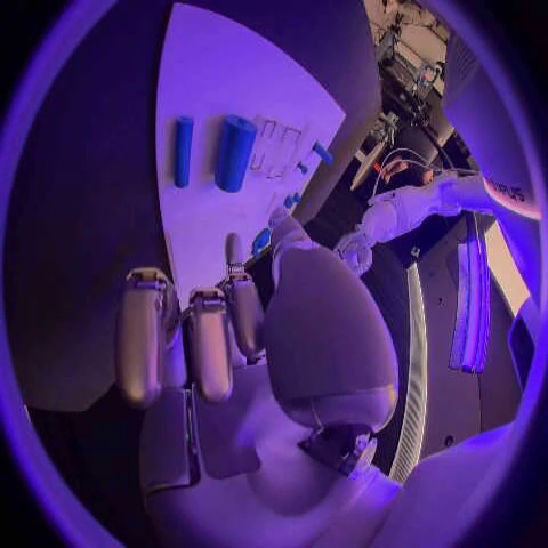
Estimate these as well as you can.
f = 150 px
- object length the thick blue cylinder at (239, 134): 2.4 inches.
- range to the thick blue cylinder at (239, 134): 4.4 inches.
